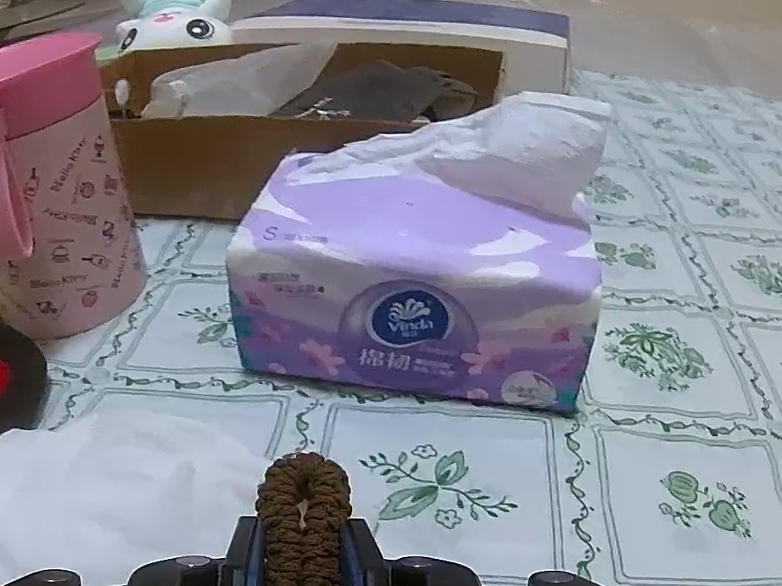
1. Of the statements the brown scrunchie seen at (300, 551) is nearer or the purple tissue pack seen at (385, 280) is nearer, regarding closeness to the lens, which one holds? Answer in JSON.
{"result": "the brown scrunchie is nearer"}
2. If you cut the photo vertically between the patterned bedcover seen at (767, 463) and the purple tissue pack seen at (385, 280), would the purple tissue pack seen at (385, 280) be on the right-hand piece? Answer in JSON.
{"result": "no"}
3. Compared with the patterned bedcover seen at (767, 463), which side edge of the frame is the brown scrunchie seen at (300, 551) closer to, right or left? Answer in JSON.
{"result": "left"}
